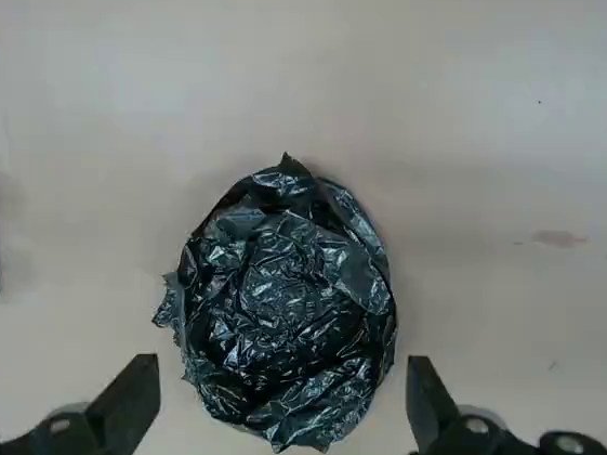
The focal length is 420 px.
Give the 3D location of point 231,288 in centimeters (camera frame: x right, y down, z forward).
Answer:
(-10.2, 8.7, 59.7)

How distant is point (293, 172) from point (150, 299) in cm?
30.1

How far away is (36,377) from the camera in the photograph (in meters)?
0.652

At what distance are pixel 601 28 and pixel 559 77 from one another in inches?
2.88

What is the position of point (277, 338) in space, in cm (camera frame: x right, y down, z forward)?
(-3.8, 16.2, 61.6)

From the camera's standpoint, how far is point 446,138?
558 mm

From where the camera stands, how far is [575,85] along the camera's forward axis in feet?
1.772

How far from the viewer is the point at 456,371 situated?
0.643 meters

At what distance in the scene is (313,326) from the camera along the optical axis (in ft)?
2.024

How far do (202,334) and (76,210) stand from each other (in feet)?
0.810

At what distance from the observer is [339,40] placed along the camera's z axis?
0.529m

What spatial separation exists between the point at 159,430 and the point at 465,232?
56.6 cm

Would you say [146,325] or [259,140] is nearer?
[259,140]

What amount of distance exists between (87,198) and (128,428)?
53.5 centimetres

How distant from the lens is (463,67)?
1.759ft

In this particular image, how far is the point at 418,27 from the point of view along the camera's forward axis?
1.721 feet

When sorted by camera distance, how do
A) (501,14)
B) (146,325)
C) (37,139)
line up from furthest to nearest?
(146,325)
(37,139)
(501,14)

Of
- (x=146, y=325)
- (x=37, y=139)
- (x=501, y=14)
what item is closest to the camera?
(x=501, y=14)

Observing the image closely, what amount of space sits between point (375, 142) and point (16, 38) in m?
0.479

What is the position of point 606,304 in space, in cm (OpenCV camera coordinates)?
(45.1, 11.5, 61.4)

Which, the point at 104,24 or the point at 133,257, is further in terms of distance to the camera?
the point at 133,257

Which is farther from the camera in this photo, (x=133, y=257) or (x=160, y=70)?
(x=133, y=257)

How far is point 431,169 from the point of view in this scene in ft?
1.866
